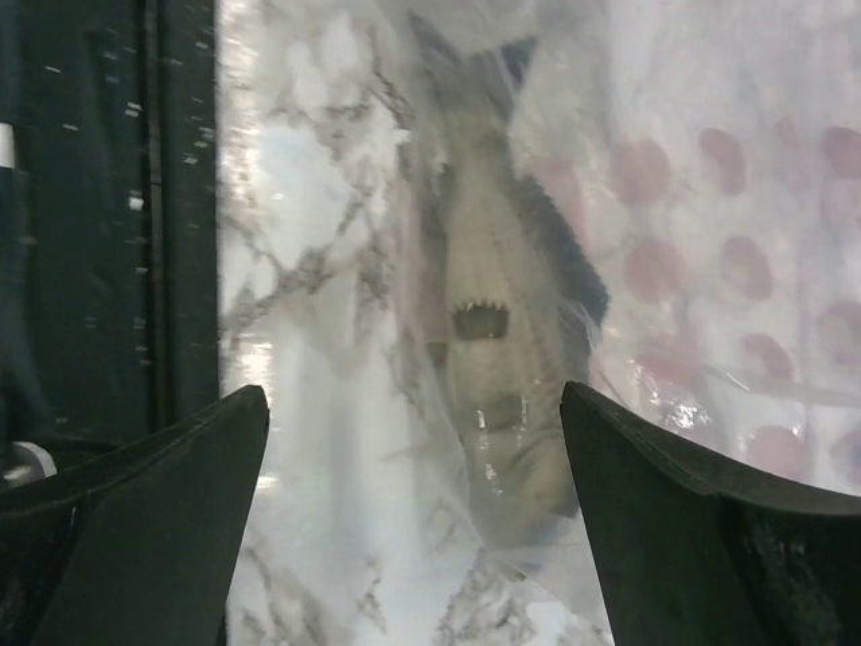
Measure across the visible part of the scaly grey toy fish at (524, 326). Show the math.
Real size: about 20.6 cm
Opposite edges: (498, 51), (544, 531)
Size in the image = sqrt((544 - 498)^2 + (531 - 51)^2) = 482 px
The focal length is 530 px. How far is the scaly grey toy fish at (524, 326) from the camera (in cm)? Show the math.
Depth = focal length * real size / size in the image = 530 * 20.6 / 482 = 22.7 cm
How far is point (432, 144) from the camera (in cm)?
21.7
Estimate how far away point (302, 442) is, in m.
0.220
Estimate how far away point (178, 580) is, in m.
0.097
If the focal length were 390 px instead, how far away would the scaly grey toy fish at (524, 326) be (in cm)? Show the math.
Depth = focal length * real size / size in the image = 390 * 20.6 / 482 = 16.7 cm
